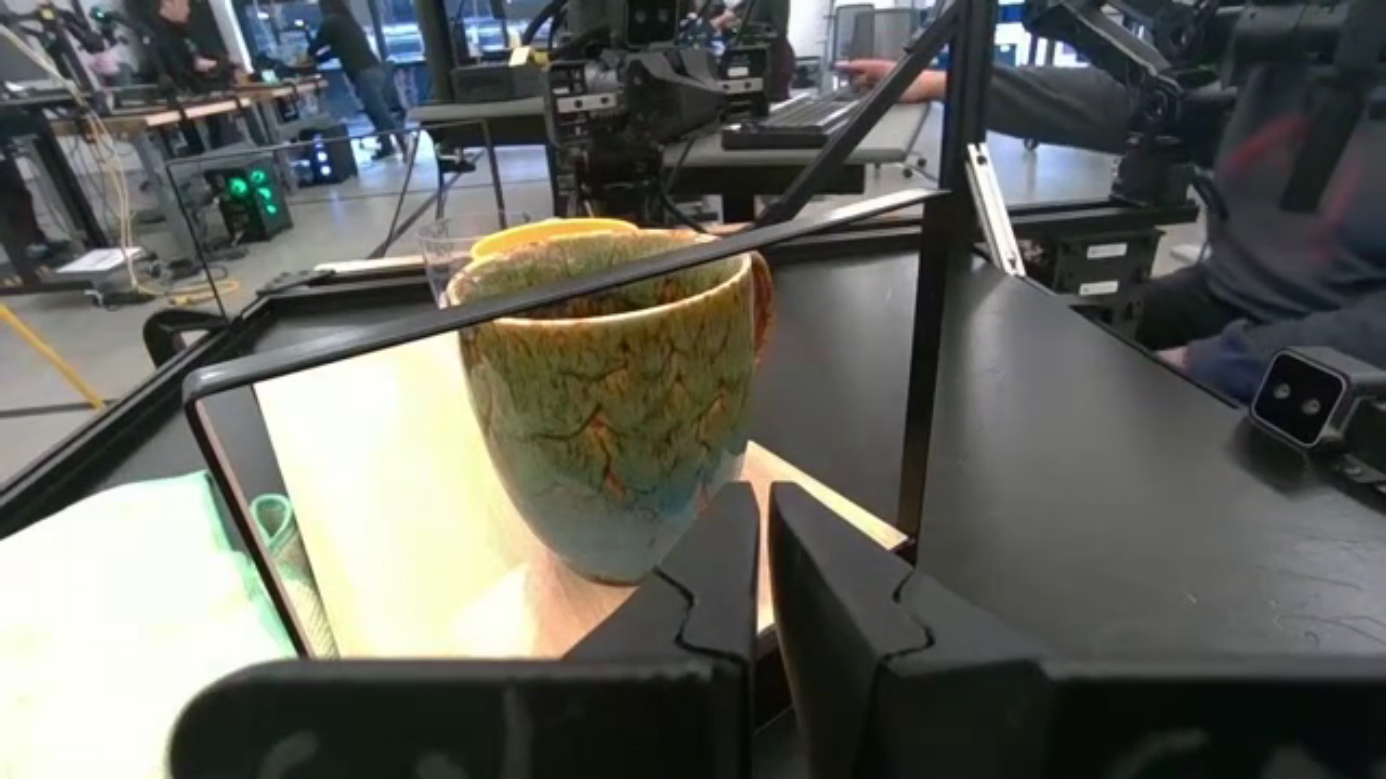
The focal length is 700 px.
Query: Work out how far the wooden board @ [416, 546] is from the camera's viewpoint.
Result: Its depth is about 29.3 centimetres.
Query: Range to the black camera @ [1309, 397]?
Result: The camera is 37.4 centimetres from the black camera @ [1309, 397].
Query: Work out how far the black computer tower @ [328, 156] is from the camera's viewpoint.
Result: About 439.2 centimetres.
